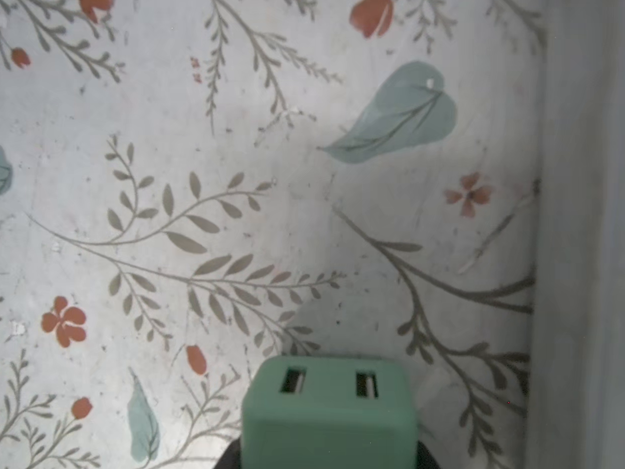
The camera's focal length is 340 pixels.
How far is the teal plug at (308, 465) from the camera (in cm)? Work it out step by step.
Physical size ~ 4.0 cm
Edge pixels: (240, 465), (415, 465)
Size in pixels = 415 - 240 = 175 px
Depth = focal length * physical size / size in pixels = 340 * 4.0 / 175 = 7.8 cm
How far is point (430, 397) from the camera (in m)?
0.098
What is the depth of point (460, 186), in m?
0.088
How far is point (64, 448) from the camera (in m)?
0.122
